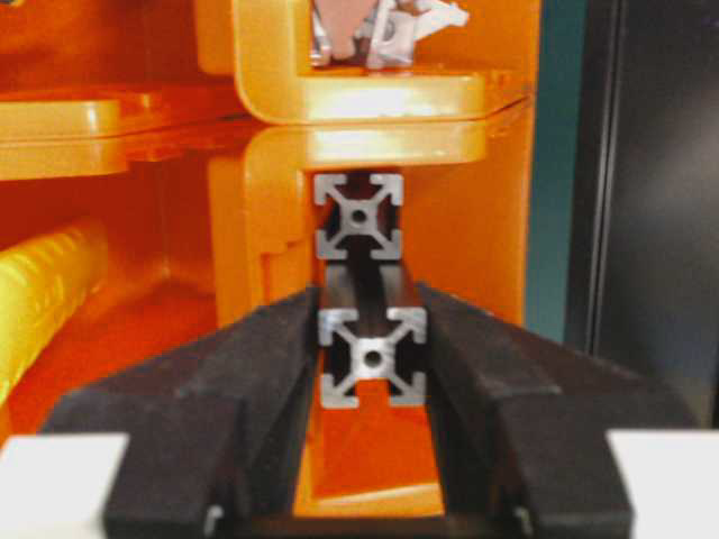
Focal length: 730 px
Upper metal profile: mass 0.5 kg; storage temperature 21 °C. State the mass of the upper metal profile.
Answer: 0.5 kg
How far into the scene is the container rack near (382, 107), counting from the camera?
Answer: 6.2 inches
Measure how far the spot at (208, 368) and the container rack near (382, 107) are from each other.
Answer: 3.3 inches
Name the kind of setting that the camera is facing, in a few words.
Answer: An orange shelf or rack with compartments
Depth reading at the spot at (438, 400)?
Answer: 5.1 inches
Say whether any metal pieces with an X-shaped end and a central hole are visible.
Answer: Yes, there are metal pieces with X-shaped ends and a hole in the middle.
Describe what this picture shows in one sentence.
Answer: Two silver metal profile ends with X-shaped cross-sections appear in front of a glossy orange shelving unit, with blurry dark gripper parts at the bottom and a yellow ribbed object at the left.
